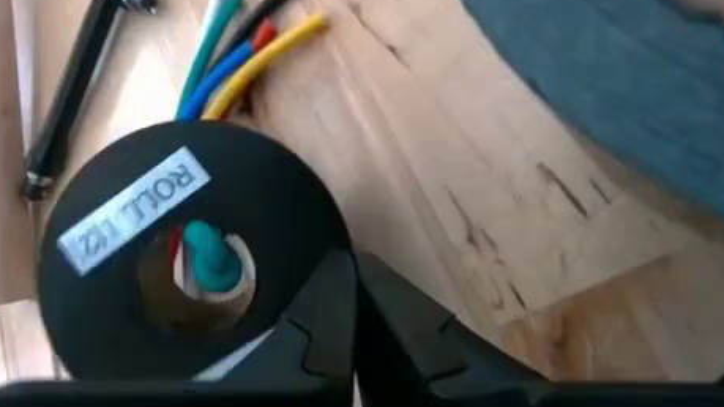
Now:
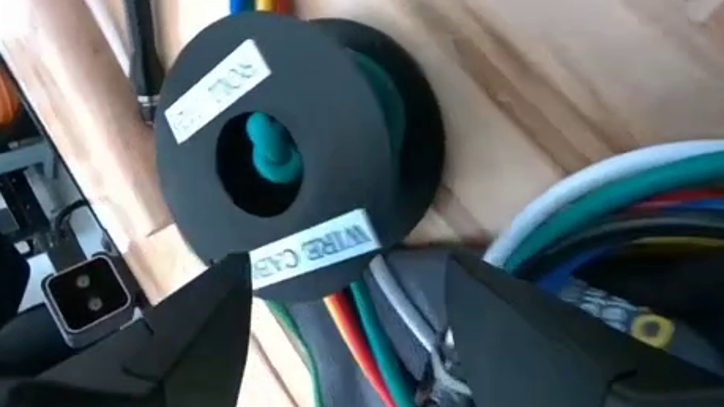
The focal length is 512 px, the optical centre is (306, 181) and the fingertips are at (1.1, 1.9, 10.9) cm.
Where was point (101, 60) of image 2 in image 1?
[5, 125]
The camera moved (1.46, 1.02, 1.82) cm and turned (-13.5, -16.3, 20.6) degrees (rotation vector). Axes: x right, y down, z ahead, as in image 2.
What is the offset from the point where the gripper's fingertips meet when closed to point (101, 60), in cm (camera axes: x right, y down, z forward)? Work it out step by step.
In image 1: (5, 125)
Lens distortion: small
Without the rotation = (5, 125) rotated by (13.5, 16.3, -20.6) degrees = (148, 92)
Parallax in x = 148 − 101 = 47 px
Pixels from centre = 148 − 306 = -158 px
Depth = (focal length × move right − pixels from centre × move ahead) ÷ parallax = (512 × 1.46 − (-158) × 1.82) ÷ 47 = (747.52 − (-287.56)) ÷ 47 = 1035.08 ÷ 47 = 22.0 cm
Right of the camera = (x − centre x) × depth ÷ focal length = (101 − 306) × 22.0 ÷ 512 = -8.8 cm
Down from the camera = (y − centre y) × depth ÷ focal length = (60 − 181) × 22.0 ÷ 512 = -5.2 cm
From the fingertips = (right, down, depth) − fingertips = (-8.8, -5.2, 22.0) − (1.1, 1.9, 10.9) = (-9.9, -7.1, 11.1) cm
If I closed now, would that point be between the fingertips? no
